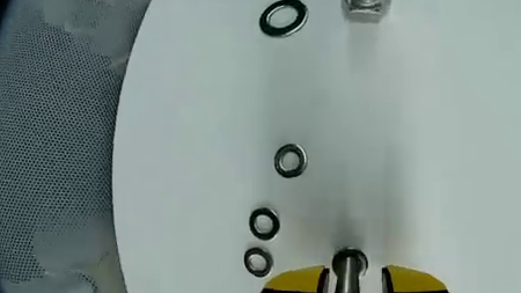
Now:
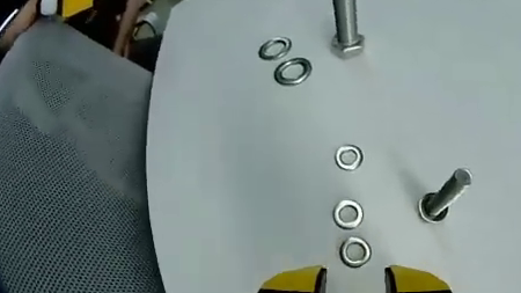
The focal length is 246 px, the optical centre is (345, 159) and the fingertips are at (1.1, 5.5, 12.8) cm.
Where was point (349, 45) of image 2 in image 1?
[361, 6]
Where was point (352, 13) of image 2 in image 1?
out of view
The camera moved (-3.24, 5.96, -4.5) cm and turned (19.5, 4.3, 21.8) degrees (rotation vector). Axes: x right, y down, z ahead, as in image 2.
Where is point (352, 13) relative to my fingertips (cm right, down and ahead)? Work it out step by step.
Match in image 1: out of view, so can't triangulate
Depth by eye ≈ 18.0 cm
Right of the camera ≈ 0.6 cm
Down from the camera ≈ -12.3 cm
Offset = (right, down, depth) − fingertips = (0.6, -12.3, 18.0) − (1.1, 5.5, 12.8) = (-0.5, -17.8, 5.2) cm
Would the fingertips close on that exact spot? no
